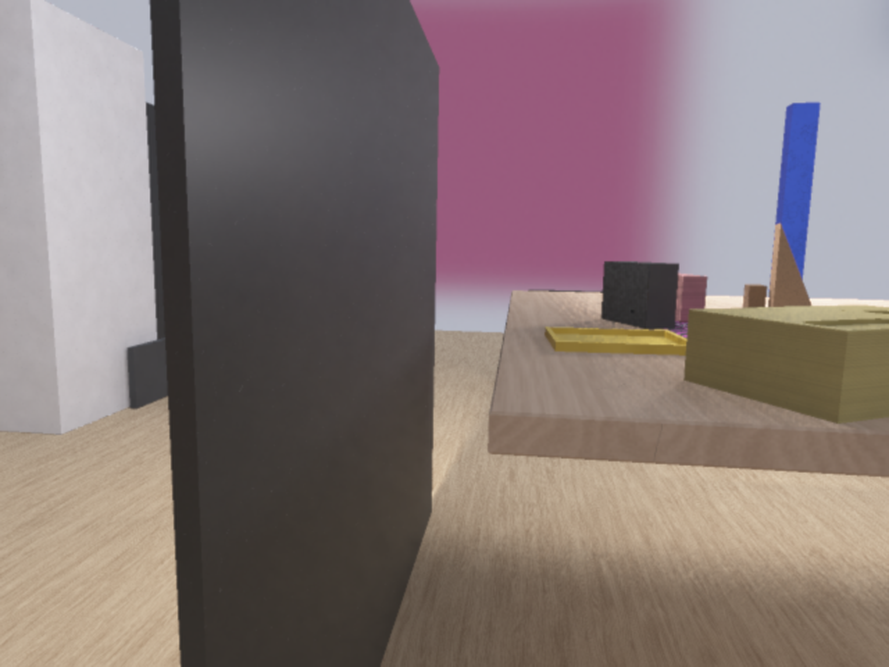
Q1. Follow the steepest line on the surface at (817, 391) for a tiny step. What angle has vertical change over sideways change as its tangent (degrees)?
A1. around 90 deg

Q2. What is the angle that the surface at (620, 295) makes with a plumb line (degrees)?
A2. around 0 deg

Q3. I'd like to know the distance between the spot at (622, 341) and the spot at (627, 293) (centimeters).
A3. around 20 centimeters

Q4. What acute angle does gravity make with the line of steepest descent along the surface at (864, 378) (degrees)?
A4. around 0 deg

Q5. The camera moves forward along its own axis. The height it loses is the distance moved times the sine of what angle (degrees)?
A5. around 8 deg

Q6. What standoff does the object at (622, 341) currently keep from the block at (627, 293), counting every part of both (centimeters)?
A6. around 9 centimeters

